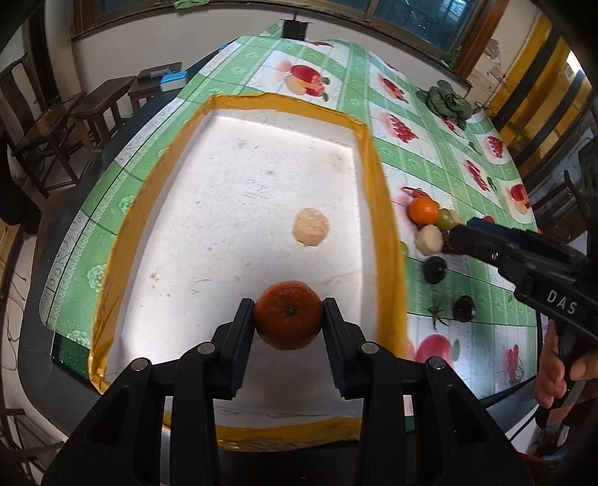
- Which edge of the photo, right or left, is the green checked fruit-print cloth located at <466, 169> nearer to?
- Right.
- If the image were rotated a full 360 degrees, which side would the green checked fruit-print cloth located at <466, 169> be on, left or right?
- Right.
